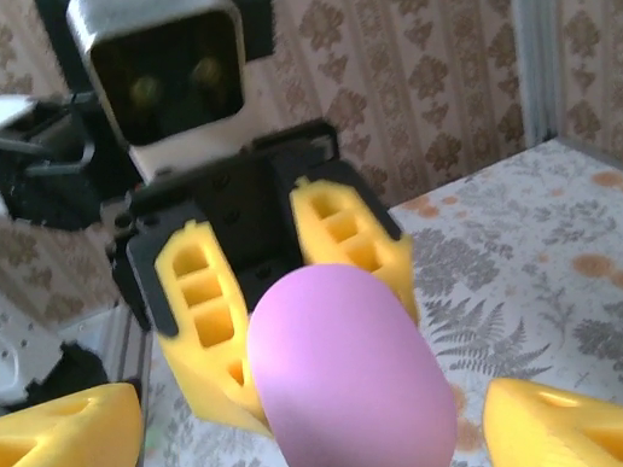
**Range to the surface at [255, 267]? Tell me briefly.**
I'd estimate 19.1 centimeters.

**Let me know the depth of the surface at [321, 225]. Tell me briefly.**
Somewhere near 15.0 centimeters.

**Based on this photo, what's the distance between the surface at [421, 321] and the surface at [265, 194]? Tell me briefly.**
~41.5 centimeters

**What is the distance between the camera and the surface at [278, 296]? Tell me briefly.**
Depth: 11.7 centimeters.

